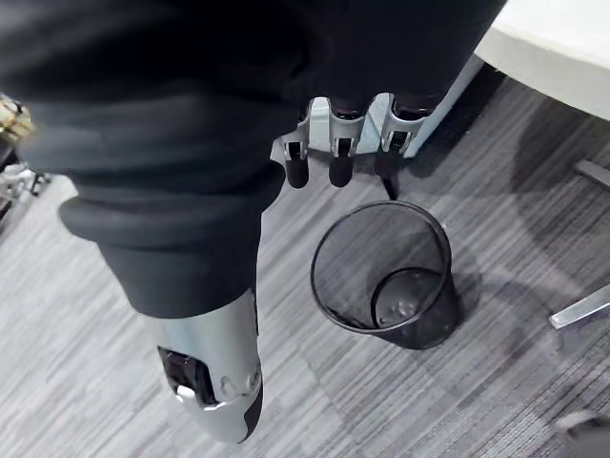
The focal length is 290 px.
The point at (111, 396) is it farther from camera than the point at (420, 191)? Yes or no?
Yes

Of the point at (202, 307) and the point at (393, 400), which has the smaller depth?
The point at (202, 307)

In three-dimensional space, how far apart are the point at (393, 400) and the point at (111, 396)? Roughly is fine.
Roughly 42 in

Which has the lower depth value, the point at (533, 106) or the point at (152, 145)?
The point at (152, 145)

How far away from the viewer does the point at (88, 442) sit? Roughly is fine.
Roughly 40 in

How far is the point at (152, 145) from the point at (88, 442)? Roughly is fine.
Roughly 57 in

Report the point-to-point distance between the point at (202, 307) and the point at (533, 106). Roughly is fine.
Roughly 36 in

